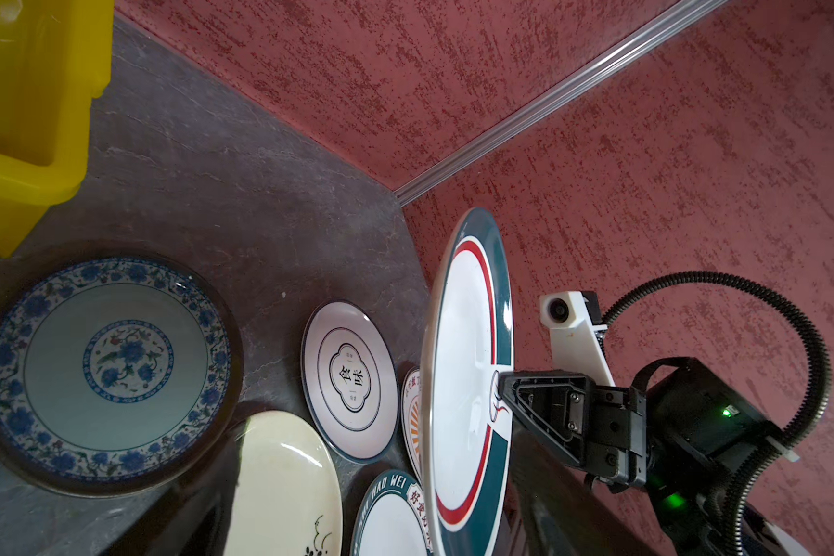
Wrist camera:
Query: If this photo were placed immediately to the right of another photo, would the small teal patterned plate seen at (107, 382) be closer to the join than to this photo's outer edge?
Result: yes
Query: In a left-right mirrored copy of this photo, which side shows the small teal patterned plate seen at (107, 382), right or left?
Result: right
